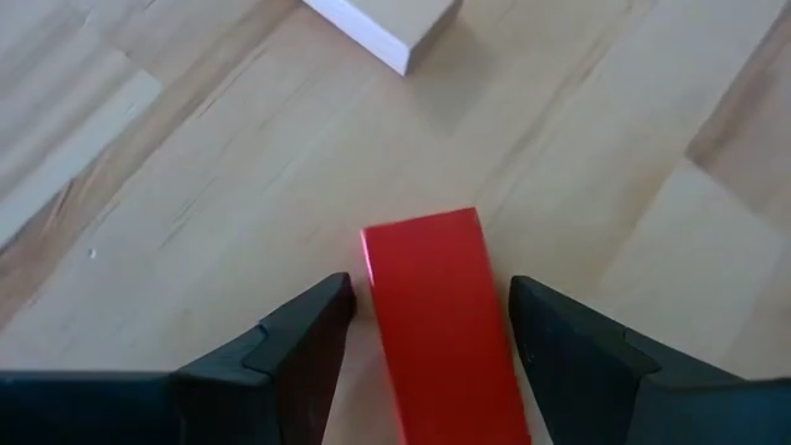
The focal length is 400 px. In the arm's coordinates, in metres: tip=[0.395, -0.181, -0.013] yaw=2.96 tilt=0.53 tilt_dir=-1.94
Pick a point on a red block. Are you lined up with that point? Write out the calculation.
Red block: pixel (433, 283)
Going straight down, the gripper lands at: (435, 295)
Gap right in the image ≈ -0.003 m
Gap up in the image ≈ 0.002 m
Image right, in the arm's axes = (cos(yaw), sin(yaw)) = (cos(2.96), sin(2.96)) = (-0.984, 0.181)
Image up, in the arm's axes = (-sin(yaw), cos(yaw)) = (-0.181, -0.984)
Move = gap right × image right + gap up × image up = -0.003 × (-0.984, 0.181) + 0.002 × (-0.181, -0.984) = (0.003, -0.003) m
Target = tip + move = (0.395, -0.181) + (0.003, -0.003) = (0.398, -0.184) m
Length of the move = √(0.003² + (-0.003)²) = 0.004 m
Lined up (within 0.02 m)? 0.004 < 0.02, so yes
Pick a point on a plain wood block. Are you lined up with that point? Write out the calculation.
Plain wood block: pixel (397, 26)
Going straight down, the gripper lands at: (435, 295)
Gap right in the image ≈ -0.013 m
Gap up in the image ≈ 0.070 m
Image right, in the arm's axes = (cos(yaw), sin(yaw)) = (cos(2.96), sin(2.96)) = (-0.984, 0.181)
Image up, in the arm's axes = (-sin(yaw), cos(yaw)) = (-0.181, -0.984)
Move = gap right × image right + gap up × image up = -0.013 × (-0.984, 0.181) + 0.070 × (-0.181, -0.984) = (0.000, -0.071) m
Target = tip + move = (0.395, -0.181) + (0.000, -0.071) = (0.395, -0.252) m
Length of the move = √(0.000² + (-0.071)²) = 0.071 m
Lined up (within 0.02 m)? 0.071 ≥ 0.02, so no
